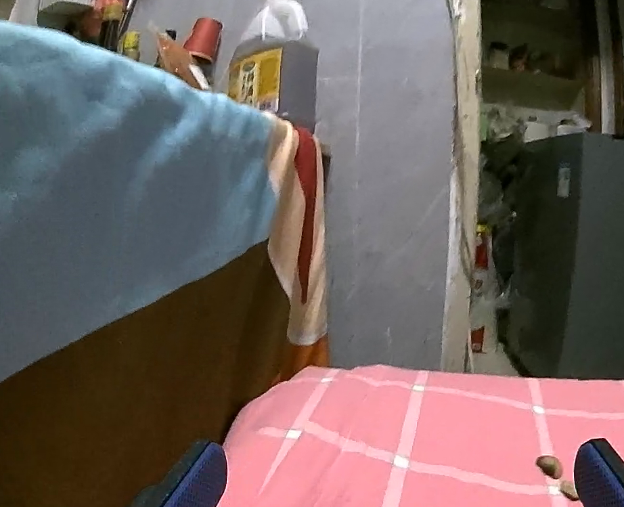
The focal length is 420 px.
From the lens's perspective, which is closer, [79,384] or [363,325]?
[79,384]

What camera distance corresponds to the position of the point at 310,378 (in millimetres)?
360

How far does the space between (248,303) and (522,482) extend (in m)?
0.26

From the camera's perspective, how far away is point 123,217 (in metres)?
0.18

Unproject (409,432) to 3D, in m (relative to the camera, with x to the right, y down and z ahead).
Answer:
(0.065, 0.122, 0.261)

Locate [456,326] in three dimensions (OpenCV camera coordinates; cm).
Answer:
(25.2, 12.6, 68.9)

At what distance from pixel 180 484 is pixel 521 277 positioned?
1.49 metres

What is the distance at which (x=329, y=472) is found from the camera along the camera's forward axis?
0.717 feet

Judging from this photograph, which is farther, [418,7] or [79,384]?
[418,7]

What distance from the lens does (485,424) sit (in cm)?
27.0

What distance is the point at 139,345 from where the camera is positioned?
0.640 feet

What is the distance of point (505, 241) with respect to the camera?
151.1 centimetres

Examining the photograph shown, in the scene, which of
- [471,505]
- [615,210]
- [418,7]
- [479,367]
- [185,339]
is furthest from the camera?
[479,367]

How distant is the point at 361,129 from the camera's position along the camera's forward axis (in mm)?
663

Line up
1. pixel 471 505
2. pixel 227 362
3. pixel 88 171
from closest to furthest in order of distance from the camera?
pixel 88 171 < pixel 471 505 < pixel 227 362

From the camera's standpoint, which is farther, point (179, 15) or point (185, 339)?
point (179, 15)

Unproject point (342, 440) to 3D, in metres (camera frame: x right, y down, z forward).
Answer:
(0.017, 0.119, 0.247)

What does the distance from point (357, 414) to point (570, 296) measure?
0.93 m

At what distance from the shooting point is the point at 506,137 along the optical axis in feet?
5.29

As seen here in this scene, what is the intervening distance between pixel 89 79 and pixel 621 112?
6.545ft

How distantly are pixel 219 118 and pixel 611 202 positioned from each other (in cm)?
103.8

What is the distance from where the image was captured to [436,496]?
0.662 feet

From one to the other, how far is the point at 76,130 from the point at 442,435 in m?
0.28
